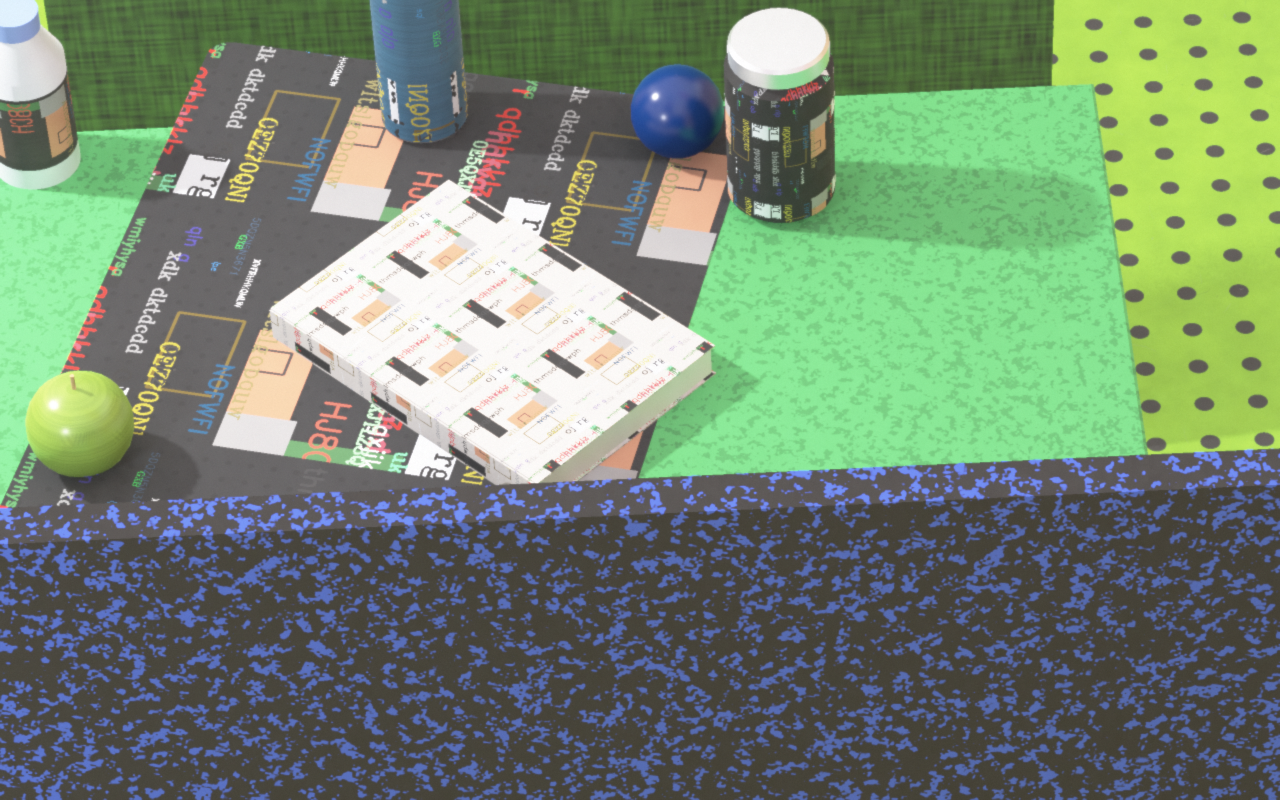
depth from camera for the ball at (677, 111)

2.87 m.

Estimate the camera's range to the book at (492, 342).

2.77 m.

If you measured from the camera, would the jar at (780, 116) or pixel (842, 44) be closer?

The jar at (780, 116).

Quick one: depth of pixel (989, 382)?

2.77 m.

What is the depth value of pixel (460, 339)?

2.78 m.

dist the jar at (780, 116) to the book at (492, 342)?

0.22 m.

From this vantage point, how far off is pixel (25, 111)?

2.87 m.

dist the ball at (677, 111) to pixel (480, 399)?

0.25 m.

